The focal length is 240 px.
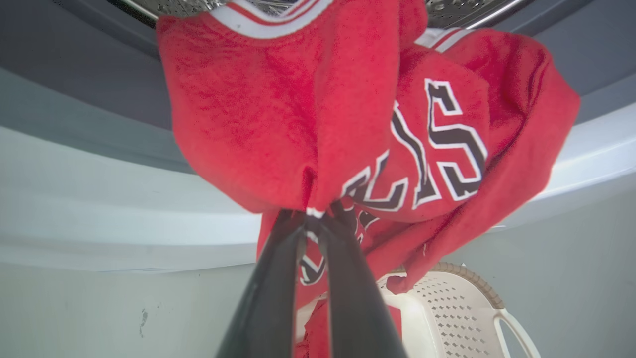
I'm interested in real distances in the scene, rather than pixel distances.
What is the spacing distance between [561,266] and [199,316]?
652mm

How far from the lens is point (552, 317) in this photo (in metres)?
0.396

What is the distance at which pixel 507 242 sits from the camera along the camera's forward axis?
0.452m

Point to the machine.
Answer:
(99, 199)

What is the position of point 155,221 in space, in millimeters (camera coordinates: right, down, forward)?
(-116, 35, 173)

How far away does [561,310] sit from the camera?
400 mm

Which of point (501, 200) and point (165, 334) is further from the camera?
point (165, 334)

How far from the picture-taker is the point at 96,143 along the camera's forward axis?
110 mm

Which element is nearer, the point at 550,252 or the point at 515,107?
the point at 515,107

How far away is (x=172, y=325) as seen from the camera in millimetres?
390

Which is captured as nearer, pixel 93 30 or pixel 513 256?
pixel 93 30

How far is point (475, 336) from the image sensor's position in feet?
1.001

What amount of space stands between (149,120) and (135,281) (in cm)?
44.9

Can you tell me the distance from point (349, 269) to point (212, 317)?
16.97 inches

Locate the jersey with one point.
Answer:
[397, 125]

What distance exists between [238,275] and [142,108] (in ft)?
1.255

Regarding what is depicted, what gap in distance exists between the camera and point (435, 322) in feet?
1.231

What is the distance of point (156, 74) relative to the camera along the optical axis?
0.386ft

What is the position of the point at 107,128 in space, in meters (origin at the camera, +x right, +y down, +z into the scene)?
(-0.089, -0.019, 0.102)
